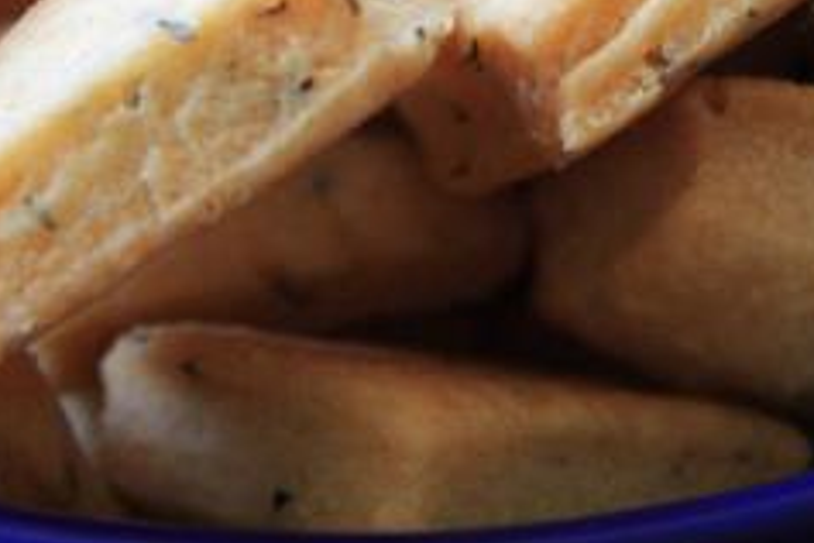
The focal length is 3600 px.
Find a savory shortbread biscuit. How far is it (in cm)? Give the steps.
Location: (400, 434)
Edges: (104, 420), (805, 462)
Span in the image = √((805 - 104)² + (462 - 420)²) = 702 px
Real span ≈ 3.3 cm
Distance from the camera = focal length × real span / span in the image = 3600 × 3.3 / 702 = 16.9 cm
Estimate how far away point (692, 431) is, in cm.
16.8
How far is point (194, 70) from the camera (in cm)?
15.5
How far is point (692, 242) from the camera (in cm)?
16.6
